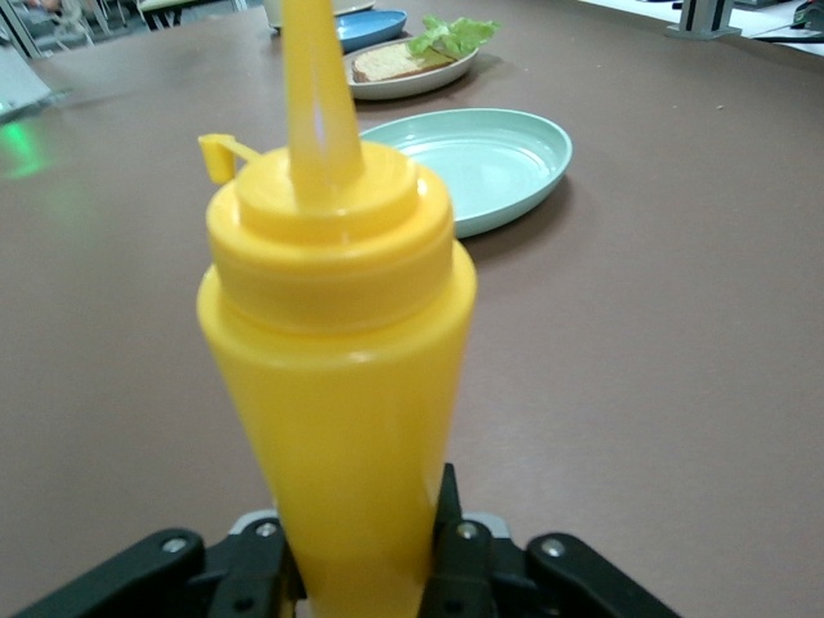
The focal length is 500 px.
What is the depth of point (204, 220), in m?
0.423
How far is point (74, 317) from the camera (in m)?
0.340
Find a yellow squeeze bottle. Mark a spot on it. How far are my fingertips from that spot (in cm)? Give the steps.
Where the fingertips would meet: at (382, 492), depth ≈ 16.4 cm
Yellow squeeze bottle: at (336, 299), depth ≈ 6.8 cm
Ahead = object depth - fingertip depth = 6.8 - 16.4 = -9.6 cm
Right of the fingertips ≈ 0.0 cm
Down from the fingertips ≈ -6.1 cm
Straight-line distance = √(ahead² + right² + down²) = √((-9.6)² + 0.0² + (-6.1)²) = 11.4 cm
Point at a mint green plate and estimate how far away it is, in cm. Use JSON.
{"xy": [502, 160], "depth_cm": 40.3}
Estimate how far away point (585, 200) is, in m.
0.350
